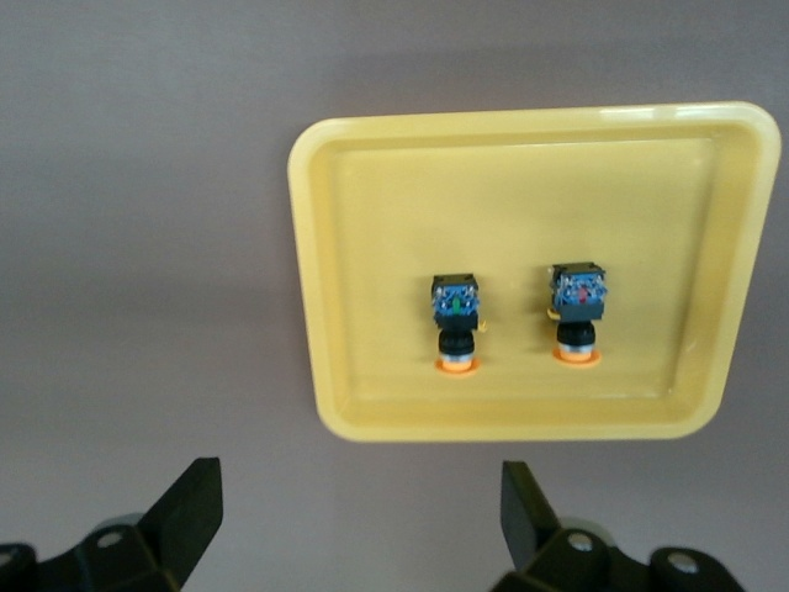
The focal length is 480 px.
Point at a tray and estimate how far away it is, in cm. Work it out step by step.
Pixel: (654, 191)
Opposite edges: (302, 283), (751, 268)
Size in the image = sqrt((751 - 302)^2 + (283 - 268)^2) = 449 px
True size: about 33.2 cm
Depth = focal length * true size / size in the image = 480 * 33.2 / 449 = 35.5 cm
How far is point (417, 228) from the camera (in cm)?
37.2
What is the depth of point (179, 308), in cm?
40.6
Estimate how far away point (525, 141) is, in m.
0.341
